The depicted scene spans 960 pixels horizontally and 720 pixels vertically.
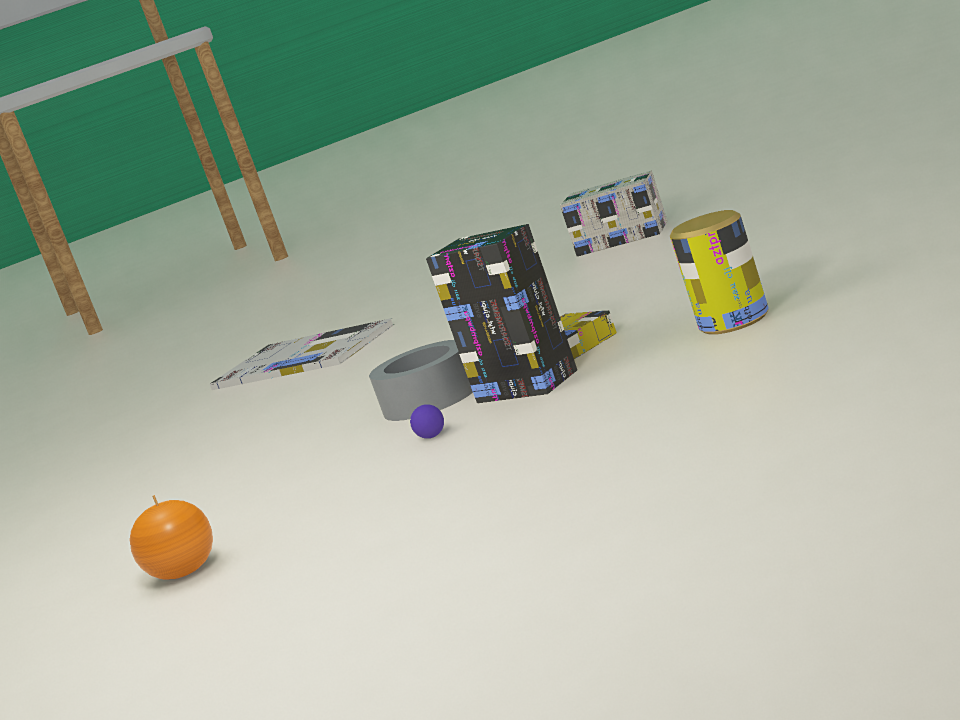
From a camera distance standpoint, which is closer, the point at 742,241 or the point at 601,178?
the point at 742,241

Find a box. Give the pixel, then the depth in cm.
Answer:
[614, 213], 219.5 cm

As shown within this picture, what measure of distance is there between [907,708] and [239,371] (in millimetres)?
1469

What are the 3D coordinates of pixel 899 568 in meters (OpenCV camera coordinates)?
(0.262, 0.130, 1.009)

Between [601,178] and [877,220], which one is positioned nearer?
[877,220]

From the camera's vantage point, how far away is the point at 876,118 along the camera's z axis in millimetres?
2465

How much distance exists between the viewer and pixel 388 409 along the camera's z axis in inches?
68.26

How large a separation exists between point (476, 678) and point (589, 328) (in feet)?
2.410

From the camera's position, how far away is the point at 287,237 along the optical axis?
339.8 centimetres

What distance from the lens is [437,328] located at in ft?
6.869

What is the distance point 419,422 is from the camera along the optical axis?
1609mm

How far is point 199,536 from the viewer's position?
1.447 m

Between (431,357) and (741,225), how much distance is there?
1.256 feet

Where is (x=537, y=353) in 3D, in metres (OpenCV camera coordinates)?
(0.058, -0.007, 1.629)

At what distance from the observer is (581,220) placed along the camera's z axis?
2210mm

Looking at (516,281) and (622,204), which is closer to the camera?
(516,281)

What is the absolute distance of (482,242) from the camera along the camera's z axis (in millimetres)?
1629

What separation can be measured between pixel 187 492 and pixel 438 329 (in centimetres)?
47.1
